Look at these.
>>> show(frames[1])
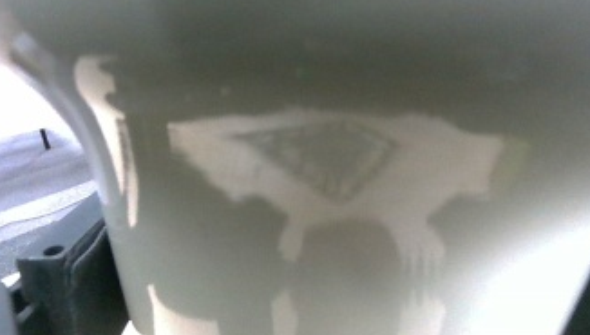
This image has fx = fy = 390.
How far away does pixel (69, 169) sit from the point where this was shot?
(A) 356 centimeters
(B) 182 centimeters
B
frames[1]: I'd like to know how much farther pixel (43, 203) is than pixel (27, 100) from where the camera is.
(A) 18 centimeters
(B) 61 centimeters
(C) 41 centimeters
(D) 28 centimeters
D
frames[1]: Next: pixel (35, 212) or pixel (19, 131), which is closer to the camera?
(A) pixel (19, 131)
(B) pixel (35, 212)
A
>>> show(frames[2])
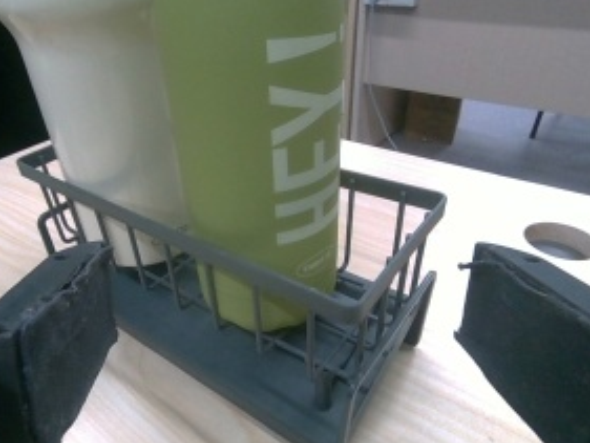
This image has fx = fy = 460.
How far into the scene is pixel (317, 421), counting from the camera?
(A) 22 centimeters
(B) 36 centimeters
A
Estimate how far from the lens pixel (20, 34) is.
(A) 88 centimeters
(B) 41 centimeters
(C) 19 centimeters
C
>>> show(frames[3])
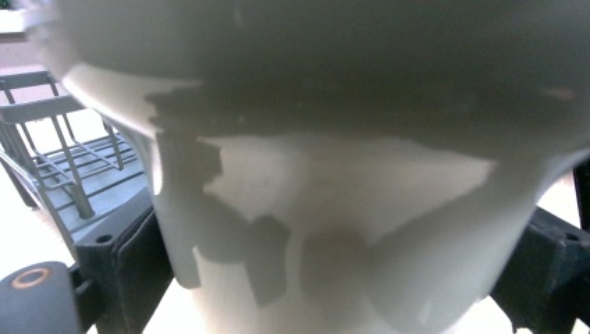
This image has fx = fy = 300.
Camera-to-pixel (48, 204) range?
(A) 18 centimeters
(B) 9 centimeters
A
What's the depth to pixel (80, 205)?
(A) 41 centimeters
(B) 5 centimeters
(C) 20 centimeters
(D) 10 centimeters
C
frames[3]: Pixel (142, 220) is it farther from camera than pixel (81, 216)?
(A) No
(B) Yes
A
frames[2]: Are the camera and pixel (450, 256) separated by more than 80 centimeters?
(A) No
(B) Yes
A
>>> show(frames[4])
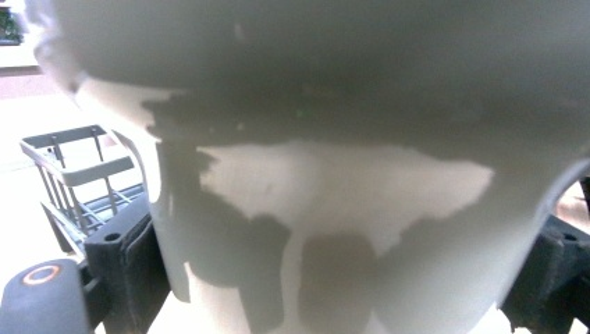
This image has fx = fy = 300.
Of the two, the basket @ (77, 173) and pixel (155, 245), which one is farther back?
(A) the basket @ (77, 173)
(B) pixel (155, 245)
A
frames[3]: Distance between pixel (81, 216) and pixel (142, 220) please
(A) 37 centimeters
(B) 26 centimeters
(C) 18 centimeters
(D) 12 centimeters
C
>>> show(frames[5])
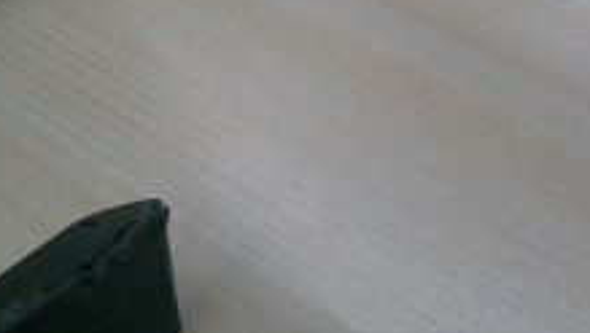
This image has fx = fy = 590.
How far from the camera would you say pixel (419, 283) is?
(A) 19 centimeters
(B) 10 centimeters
B
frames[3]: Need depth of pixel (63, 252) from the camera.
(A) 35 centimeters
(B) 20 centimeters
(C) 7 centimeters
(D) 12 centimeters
B
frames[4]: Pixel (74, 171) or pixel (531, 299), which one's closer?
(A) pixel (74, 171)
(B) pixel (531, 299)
B
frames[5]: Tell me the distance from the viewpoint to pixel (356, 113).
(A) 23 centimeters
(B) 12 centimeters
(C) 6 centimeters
B
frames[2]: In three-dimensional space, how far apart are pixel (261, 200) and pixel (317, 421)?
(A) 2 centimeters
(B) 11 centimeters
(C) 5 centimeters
B
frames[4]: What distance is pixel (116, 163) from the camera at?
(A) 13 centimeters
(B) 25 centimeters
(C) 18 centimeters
C
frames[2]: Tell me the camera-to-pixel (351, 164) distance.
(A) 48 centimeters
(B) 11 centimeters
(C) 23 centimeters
A
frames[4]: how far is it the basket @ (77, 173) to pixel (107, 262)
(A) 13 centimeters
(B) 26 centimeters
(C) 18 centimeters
A
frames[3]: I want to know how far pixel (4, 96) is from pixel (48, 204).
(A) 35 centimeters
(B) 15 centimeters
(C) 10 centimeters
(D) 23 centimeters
C
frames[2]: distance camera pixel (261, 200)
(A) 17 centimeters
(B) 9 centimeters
A
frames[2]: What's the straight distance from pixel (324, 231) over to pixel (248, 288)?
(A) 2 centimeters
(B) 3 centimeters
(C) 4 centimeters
C
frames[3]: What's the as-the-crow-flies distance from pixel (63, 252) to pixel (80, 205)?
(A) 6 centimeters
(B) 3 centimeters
B
